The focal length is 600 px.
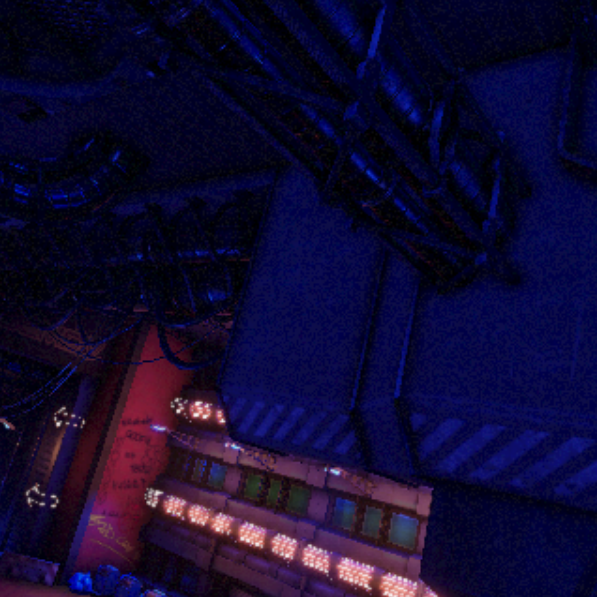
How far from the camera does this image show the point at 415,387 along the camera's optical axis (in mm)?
6985

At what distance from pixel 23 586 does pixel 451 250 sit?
26.0 m

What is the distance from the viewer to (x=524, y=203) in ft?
23.1

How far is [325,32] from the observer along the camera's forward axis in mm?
4328

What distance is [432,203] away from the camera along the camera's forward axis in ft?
20.8

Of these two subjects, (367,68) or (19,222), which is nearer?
(367,68)

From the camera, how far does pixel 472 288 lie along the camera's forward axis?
7.04 m

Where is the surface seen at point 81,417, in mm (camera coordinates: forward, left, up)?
(29575, 10938, -5967)

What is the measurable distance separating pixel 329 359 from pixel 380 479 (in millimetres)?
16172

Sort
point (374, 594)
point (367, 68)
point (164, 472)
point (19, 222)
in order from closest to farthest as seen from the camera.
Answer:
point (367, 68) < point (19, 222) < point (374, 594) < point (164, 472)

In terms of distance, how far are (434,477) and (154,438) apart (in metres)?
25.4

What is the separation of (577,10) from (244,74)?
2.57 m

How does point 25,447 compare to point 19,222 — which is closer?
point 19,222

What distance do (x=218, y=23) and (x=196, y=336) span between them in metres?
28.2

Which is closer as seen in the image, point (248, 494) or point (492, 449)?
point (492, 449)

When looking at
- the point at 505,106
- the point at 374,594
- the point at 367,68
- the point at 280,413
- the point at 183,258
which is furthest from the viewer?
the point at 374,594

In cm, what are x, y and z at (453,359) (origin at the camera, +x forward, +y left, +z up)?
(685, -170, -67)

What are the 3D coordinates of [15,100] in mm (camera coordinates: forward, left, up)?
(9195, 4524, 3163)

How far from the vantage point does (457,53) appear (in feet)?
26.3

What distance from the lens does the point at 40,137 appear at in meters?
13.1

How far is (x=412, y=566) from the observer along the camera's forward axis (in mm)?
21981

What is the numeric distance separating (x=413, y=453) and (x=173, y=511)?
24.2 meters

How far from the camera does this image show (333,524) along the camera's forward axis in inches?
991
